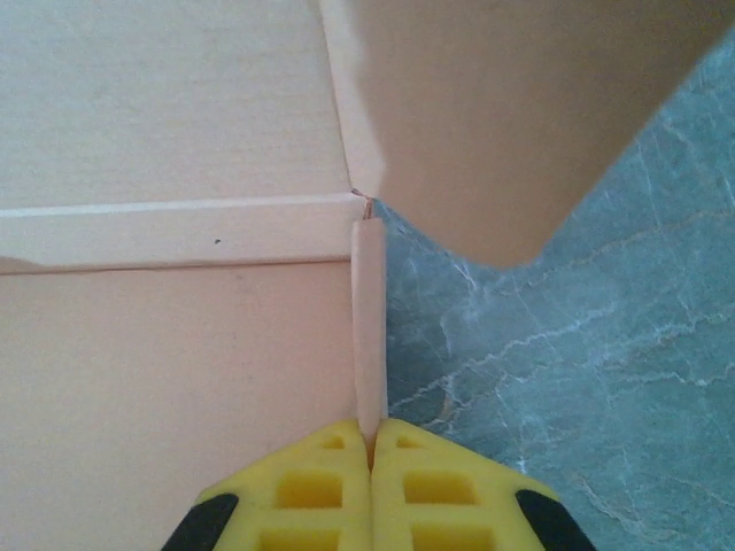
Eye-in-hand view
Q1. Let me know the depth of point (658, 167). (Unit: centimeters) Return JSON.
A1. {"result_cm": 15.3}

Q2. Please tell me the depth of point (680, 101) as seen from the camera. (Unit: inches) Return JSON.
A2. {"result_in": 6.2}

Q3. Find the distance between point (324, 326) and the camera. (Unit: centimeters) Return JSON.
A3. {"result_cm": 12.9}

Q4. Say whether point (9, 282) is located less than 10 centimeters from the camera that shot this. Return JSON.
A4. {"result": false}

